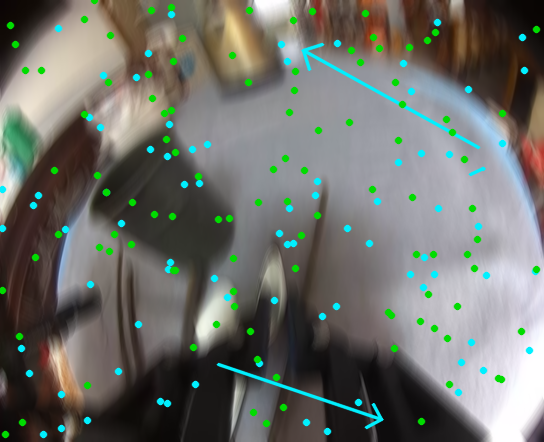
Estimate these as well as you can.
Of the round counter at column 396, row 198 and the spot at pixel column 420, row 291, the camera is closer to the spot at pixel column 420, row 291.
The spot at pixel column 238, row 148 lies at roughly 235 millimetres from the camera.
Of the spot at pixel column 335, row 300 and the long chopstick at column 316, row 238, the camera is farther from the long chopstick at column 316, row 238.
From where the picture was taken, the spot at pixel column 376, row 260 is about 136 millimetres away.
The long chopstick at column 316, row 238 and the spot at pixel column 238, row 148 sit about 155 millimetres from each other.
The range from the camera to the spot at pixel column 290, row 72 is 342 millimetres.
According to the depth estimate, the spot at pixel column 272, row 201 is 183 millimetres from the camera.
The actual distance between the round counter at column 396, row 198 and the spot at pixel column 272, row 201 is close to 109 millimetres.
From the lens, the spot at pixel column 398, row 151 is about 174 millimetres away.
